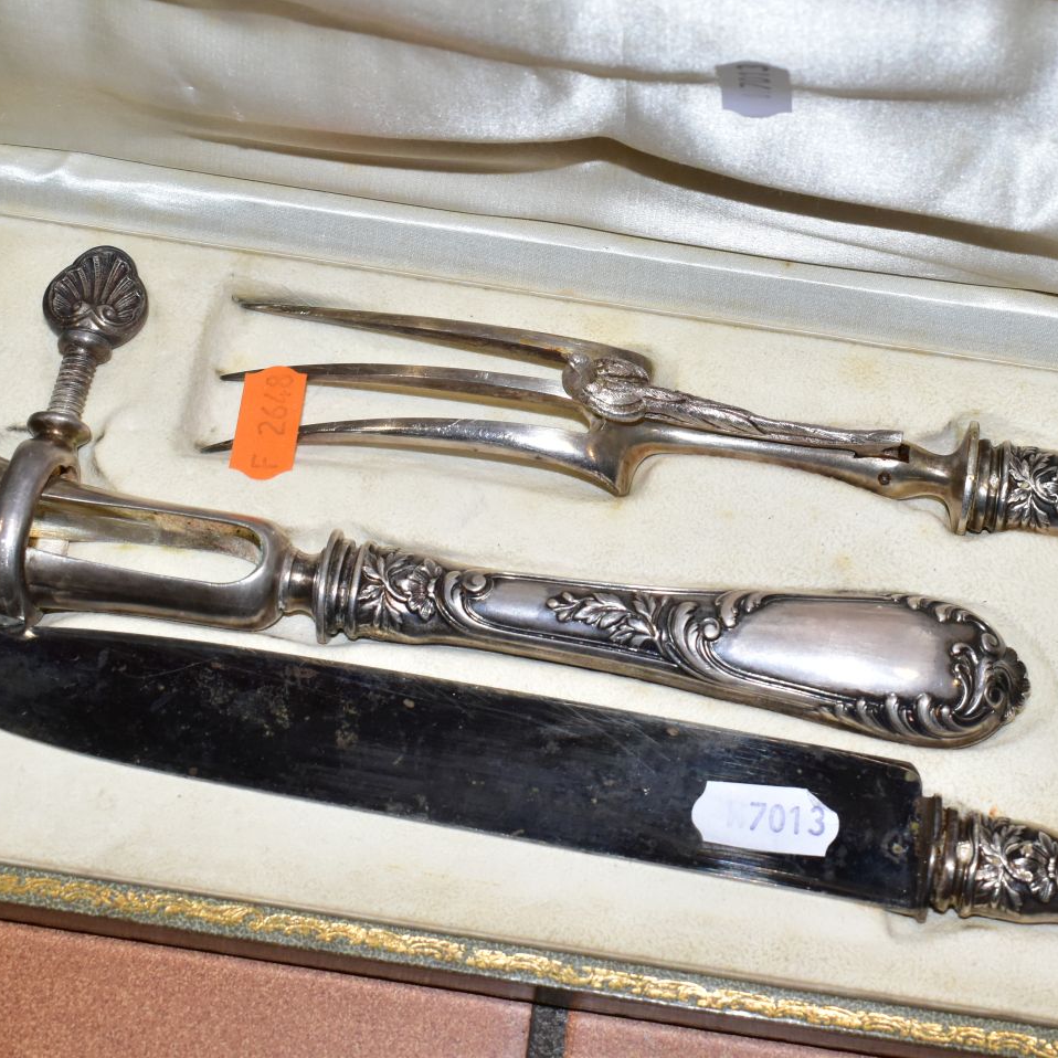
> Camera distance of the ornate silver handle located at <697, 642>?
Somewhere near 379 millimetres.
> What does the ornate silver handle located at <697, 642> measure lengthwise?
About 126 millimetres, I think.
> Distance of the ornate silver handle located at <697, 642> relative to the carving knife located at <773, 822>?
Straight line: 34 millimetres.
